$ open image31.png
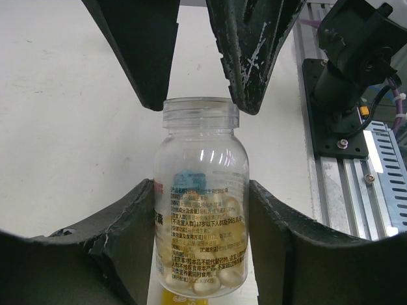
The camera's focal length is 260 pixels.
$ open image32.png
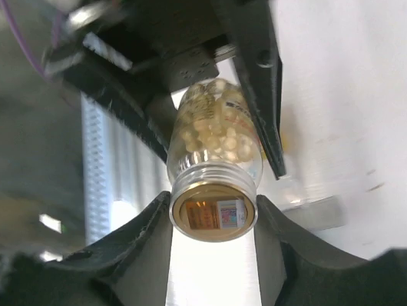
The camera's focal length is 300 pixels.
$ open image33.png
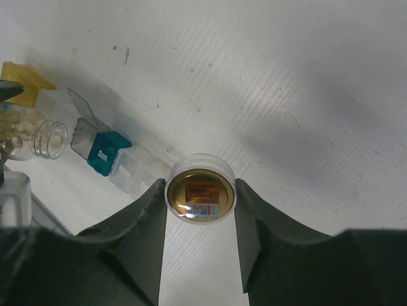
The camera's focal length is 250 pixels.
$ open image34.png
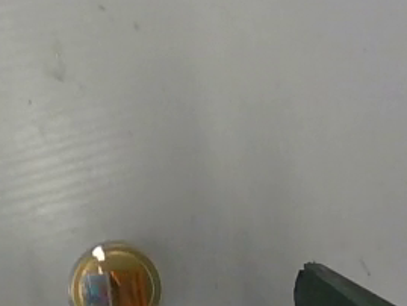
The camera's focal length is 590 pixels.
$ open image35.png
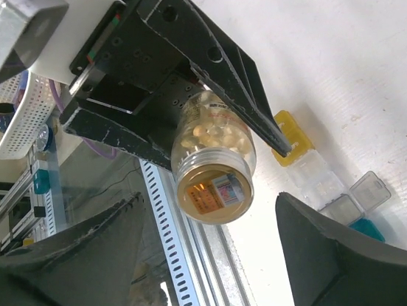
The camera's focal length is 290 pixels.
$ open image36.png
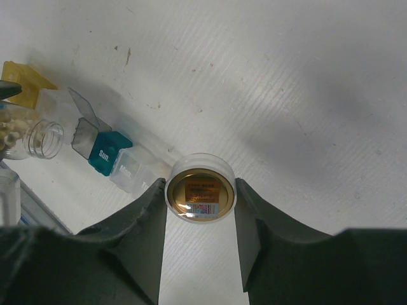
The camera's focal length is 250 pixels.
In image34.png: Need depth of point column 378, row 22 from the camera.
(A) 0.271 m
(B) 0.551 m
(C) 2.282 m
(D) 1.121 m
(A) 0.271 m
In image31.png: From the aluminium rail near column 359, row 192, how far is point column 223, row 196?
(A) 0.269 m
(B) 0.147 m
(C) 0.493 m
(A) 0.269 m
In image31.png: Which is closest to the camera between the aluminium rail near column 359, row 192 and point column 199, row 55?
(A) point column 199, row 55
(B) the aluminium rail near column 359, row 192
(B) the aluminium rail near column 359, row 192
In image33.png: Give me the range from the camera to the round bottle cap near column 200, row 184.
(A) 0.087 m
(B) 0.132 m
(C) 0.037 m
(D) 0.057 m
(B) 0.132 m
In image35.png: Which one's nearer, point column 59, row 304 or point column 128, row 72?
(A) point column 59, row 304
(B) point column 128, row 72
(A) point column 59, row 304
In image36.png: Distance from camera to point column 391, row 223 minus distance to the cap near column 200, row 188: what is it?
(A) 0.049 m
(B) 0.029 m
(A) 0.049 m
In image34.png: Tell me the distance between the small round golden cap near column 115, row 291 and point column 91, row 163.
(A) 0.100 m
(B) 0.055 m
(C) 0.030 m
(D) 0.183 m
(B) 0.055 m
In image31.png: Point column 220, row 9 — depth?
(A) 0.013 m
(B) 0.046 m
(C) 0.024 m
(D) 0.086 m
(D) 0.086 m
